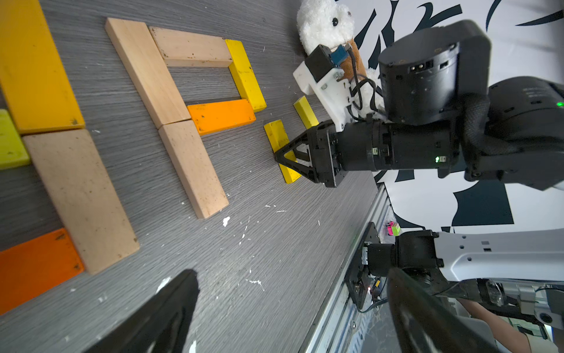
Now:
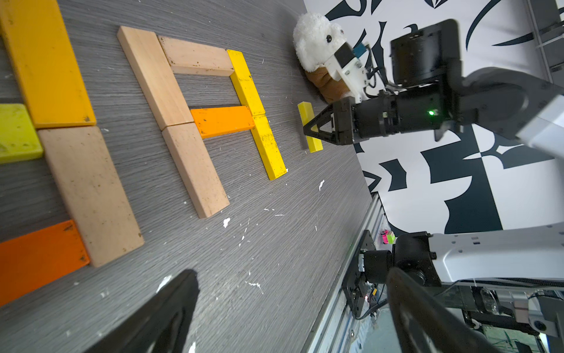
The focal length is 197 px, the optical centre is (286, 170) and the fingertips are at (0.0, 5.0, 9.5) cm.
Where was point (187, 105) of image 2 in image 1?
[184, 101]
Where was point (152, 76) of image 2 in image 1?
[144, 72]
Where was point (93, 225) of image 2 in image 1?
[86, 233]
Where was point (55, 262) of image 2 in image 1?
[49, 271]
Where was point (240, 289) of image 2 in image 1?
[241, 287]
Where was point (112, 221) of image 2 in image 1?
[105, 227]
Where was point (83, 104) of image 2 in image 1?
[70, 106]
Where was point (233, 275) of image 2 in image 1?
[233, 274]
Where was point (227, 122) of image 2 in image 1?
[226, 117]
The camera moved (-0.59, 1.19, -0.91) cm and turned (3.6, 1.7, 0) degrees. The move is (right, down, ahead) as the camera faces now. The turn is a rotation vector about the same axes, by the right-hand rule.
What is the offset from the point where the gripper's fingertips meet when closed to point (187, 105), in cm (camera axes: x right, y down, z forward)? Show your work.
Match in image 1: (184, 101)
Lens distortion: small, but non-square pixels can throw off triangulation
Estimated depth ≈ 20.5 cm
Right of the camera ≈ -10.3 cm
Down from the camera ≈ -6.3 cm
From the fingertips = (right, down, depth) - fingertips = (-10.3, -6.3, 20.5) - (0.0, 5.0, 9.5) = (-10.3, -11.3, 11.0) cm
Is that point where the fingertips would close? no
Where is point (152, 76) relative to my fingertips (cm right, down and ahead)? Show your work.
Match in image 1: (144, 72)
Lens distortion: small
With the camera's turn undone = (144, 72) rotated by (-3.6, -1.7, 0) degrees = (139, 85)
Disparity in x = 139 - 152 = -13 px
Pixels from centre = 139 - 286 = -147 px
Depth = (focal length × move right - pixels from centre × move ahead) / disparity = (197 × (-0.59) - (-147) × (-0.91)) / (-13) = (-116.23 - 133.77) / (-13) = -250 / (-13) = 19.2 cm
Right of the camera ≈ -13.2 cm
Down from the camera ≈ -8.5 cm
From the fingertips = (right, down, depth) - fingertips = (-13.2, -8.5, 19.2) - (0.0, 5.0, 9.5) = (-13.2, -13.5, 9.7) cm
Is that point where the fingertips would close? no
